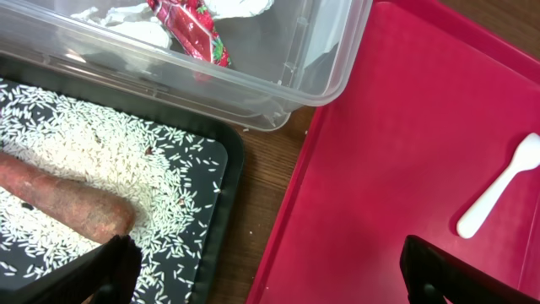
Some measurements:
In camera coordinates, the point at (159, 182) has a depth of 225 millimetres.
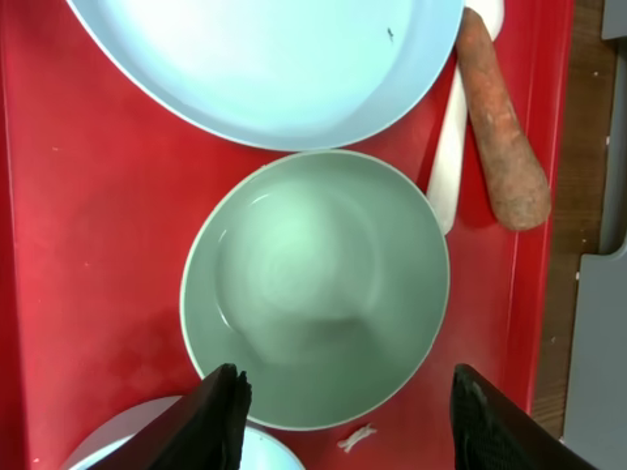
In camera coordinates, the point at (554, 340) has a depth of 300 millimetres.
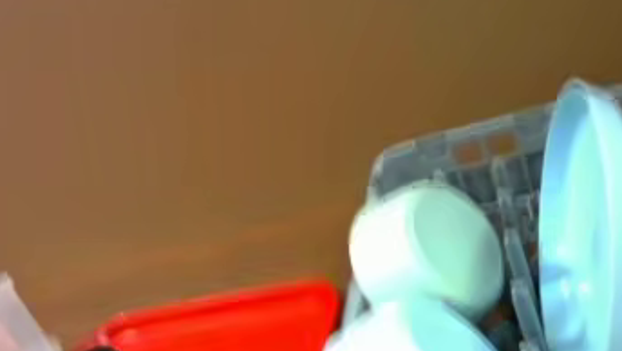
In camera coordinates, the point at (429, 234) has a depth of 392 millimetres.
